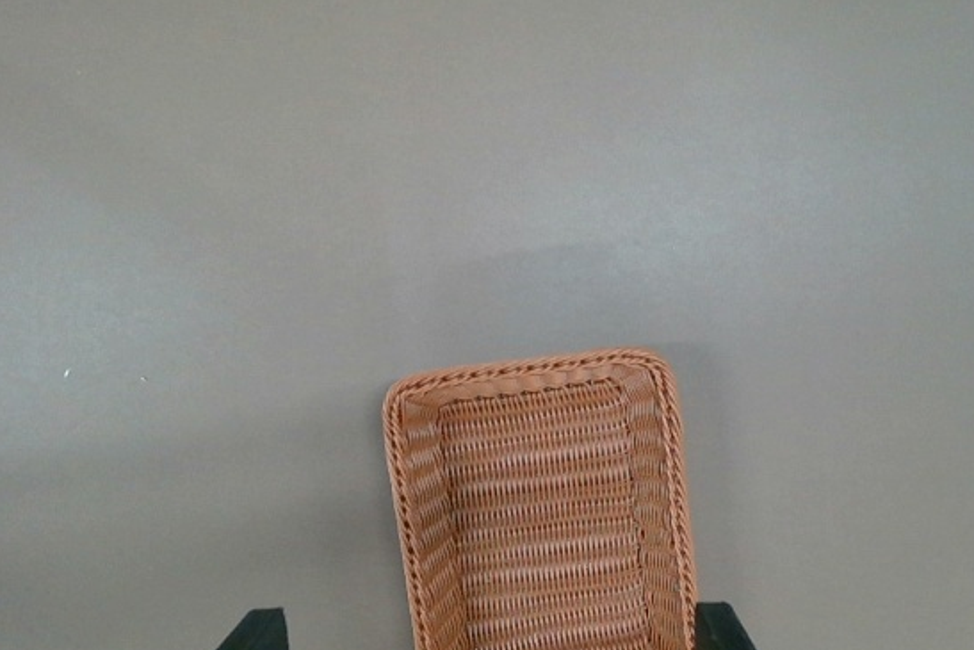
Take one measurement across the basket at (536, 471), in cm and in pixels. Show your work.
True size ≈ 24.3 cm
Edges: (406, 569), (689, 536)
Size in the image = √((689 - 406)² + (569 - 536)²) = 285 px
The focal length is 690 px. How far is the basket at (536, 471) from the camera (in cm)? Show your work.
Distance = focal length × true size / size in the image = 690 × 24.3 / 285 = 58.8 cm
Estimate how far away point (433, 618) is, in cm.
60.9
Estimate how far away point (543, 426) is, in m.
0.631
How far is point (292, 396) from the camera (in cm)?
63.3
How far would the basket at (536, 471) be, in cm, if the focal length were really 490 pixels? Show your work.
Distance = focal length × true size / size in the image = 490 × 24.3 / 285 = 41.8 cm
